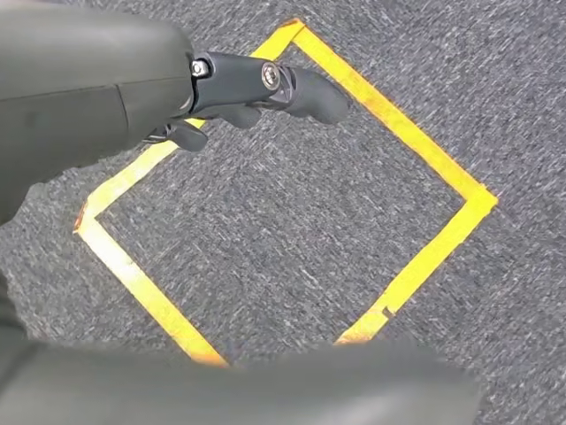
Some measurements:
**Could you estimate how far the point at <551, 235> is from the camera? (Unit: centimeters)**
64.0cm

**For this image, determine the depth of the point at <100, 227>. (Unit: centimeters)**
59.1cm

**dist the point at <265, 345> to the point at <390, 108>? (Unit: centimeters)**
44.0cm

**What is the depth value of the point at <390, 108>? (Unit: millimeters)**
661mm

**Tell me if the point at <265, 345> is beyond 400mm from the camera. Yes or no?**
yes

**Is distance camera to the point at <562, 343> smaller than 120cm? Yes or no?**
yes

